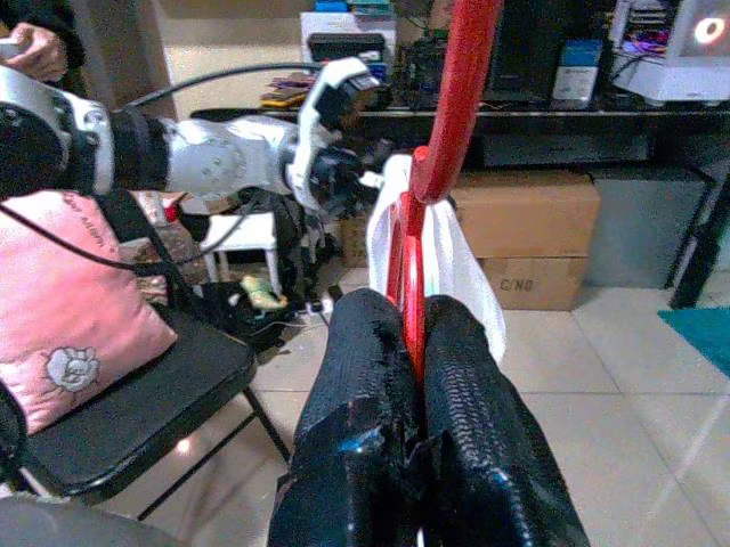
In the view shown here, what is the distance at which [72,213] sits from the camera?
794 mm

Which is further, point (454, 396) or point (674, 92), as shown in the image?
point (674, 92)

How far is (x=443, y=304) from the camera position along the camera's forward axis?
8.6 cm

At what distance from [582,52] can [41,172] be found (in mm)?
1417

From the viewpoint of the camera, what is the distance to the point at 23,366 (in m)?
0.737

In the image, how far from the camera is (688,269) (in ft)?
4.677

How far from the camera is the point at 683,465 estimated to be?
1.026m

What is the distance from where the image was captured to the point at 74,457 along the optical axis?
0.725 meters

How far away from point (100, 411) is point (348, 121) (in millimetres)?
712

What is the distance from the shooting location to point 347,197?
0.367 metres

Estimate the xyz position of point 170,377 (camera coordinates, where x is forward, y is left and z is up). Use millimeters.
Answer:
(850, 352, -203)

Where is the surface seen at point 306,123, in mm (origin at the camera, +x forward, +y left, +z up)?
(356, 42, 113)

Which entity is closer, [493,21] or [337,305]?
[493,21]

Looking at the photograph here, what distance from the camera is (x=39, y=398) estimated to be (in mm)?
751

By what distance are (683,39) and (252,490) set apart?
1512 mm

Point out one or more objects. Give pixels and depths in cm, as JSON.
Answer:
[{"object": "pink cushion", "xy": [69, 319], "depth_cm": 76.5}, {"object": "black chair", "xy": [147, 388], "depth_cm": 83.2}]

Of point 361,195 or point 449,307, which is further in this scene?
point 361,195

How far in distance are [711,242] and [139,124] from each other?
5.256 ft
